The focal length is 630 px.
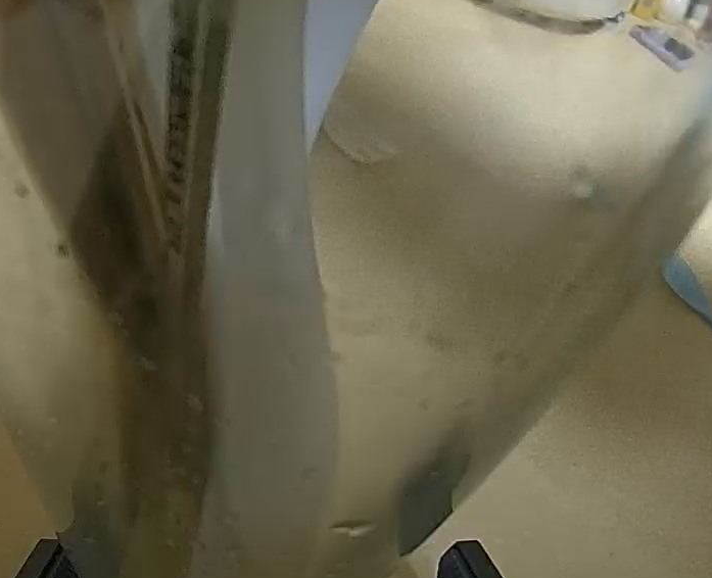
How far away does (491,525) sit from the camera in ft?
0.47

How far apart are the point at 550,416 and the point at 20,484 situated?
0.467ft

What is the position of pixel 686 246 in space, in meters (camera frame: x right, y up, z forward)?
(0.158, 0.025, 0.270)

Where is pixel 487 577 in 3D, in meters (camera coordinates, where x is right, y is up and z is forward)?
(0.024, -0.048, 0.098)

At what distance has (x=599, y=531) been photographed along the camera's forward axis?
0.491 ft

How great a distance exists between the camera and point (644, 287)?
0.23 metres

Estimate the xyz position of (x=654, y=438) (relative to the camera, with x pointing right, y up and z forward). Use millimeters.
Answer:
(95, -43, 178)

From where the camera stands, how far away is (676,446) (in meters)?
0.18

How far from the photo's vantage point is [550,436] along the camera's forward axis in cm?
16.8

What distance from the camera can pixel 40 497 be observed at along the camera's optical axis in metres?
0.12

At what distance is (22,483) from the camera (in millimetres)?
122

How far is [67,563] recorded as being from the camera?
91mm

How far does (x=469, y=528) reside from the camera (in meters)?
0.14
